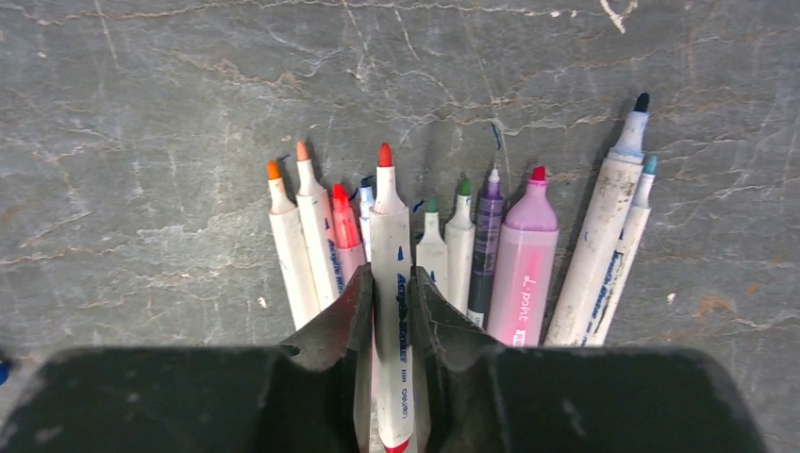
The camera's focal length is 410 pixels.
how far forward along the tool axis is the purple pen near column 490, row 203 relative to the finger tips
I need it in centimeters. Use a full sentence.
The approach depth from the fingertips to the purple pen near column 490, row 203 is about 3.2 cm.
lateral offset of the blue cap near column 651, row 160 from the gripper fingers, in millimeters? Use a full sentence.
To be in line with the blue cap near column 651, row 160, the fingertips should slide 105 mm right.
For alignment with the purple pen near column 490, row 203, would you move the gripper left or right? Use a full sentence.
The purple pen near column 490, row 203 lies to the gripper's right.
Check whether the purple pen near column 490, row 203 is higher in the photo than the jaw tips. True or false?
True.
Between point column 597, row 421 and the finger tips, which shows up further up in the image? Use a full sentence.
The finger tips are further up in the image.
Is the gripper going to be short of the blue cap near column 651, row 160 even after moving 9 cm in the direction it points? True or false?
false
